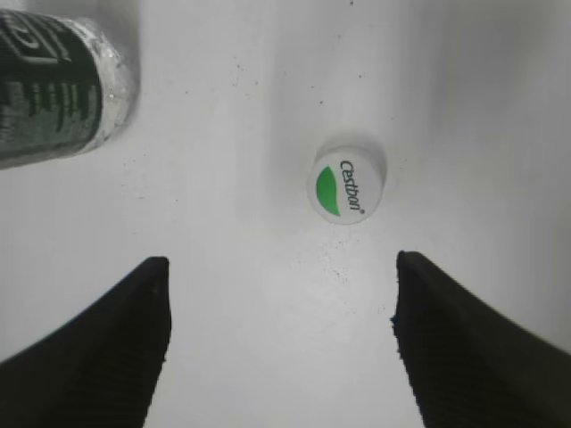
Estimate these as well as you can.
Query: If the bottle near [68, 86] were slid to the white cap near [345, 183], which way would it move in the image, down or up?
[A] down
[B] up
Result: A
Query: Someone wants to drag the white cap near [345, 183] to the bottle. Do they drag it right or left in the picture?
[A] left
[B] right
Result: A
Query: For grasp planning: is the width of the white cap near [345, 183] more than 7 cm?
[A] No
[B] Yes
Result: A
